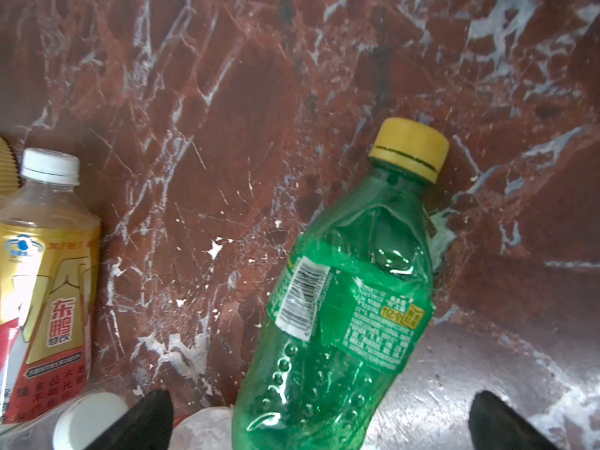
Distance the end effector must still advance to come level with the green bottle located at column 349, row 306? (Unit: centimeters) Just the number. 4
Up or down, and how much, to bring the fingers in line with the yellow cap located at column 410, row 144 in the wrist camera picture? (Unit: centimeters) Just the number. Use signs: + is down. -6
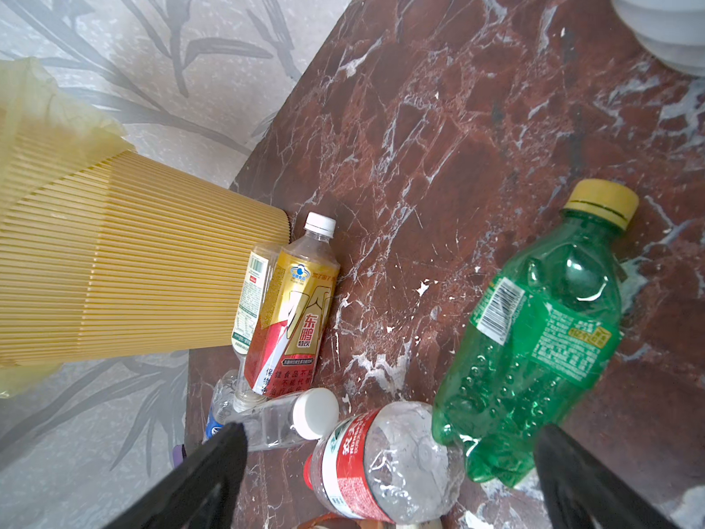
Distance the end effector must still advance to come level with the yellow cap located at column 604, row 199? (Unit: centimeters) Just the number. 8
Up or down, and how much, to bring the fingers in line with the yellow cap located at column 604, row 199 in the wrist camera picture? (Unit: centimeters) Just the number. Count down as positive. -5
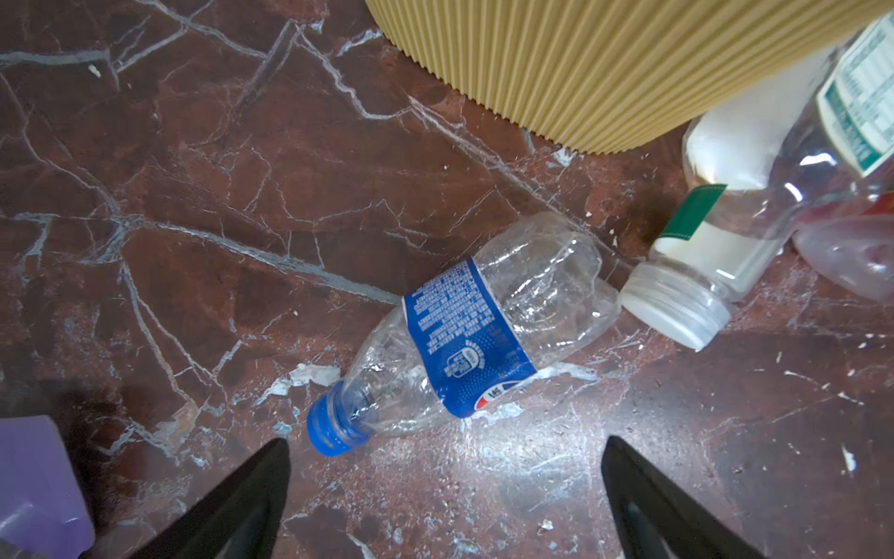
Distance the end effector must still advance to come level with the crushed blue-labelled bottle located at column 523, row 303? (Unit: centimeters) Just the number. 5
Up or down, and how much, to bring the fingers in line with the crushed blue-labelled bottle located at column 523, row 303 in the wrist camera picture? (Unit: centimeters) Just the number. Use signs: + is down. -2
